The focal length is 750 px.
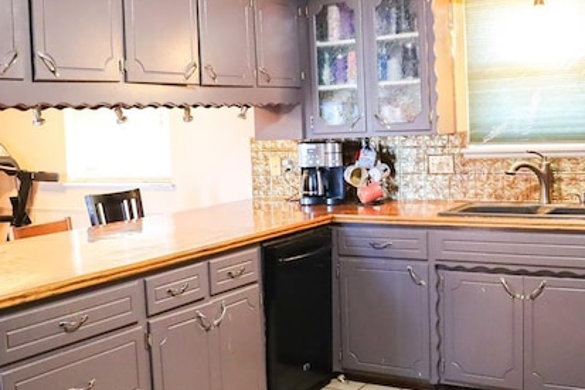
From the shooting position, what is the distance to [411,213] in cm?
379

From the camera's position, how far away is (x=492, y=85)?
4116mm

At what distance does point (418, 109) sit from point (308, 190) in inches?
31.0

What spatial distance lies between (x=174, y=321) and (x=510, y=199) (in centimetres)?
203

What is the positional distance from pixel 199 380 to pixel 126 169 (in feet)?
8.98

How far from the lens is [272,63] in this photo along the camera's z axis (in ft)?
13.3

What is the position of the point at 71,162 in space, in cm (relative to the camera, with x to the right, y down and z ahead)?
(-168, -25, 571)

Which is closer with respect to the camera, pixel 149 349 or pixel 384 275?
pixel 149 349

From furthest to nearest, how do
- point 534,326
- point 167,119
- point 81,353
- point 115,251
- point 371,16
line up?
point 167,119 → point 371,16 → point 534,326 → point 115,251 → point 81,353

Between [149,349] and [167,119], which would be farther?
[167,119]

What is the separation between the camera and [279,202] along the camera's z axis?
445 centimetres

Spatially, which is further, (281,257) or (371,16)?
(371,16)

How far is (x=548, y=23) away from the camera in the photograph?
12.9ft

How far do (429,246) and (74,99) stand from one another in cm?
177

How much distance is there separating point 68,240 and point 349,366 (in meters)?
1.57

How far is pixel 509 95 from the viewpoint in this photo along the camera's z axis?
4072 millimetres

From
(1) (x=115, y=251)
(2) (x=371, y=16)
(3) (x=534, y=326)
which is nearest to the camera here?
(1) (x=115, y=251)

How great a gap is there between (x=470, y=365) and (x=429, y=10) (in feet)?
5.86

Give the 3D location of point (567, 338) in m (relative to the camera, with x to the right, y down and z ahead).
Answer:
(1.21, 0.63, 3.36)

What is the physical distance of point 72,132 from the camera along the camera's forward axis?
5.69 m

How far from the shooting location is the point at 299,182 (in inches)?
179

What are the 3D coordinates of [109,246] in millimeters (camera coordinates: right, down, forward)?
(-744, 208, 3063)

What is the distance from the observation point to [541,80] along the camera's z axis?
398 cm
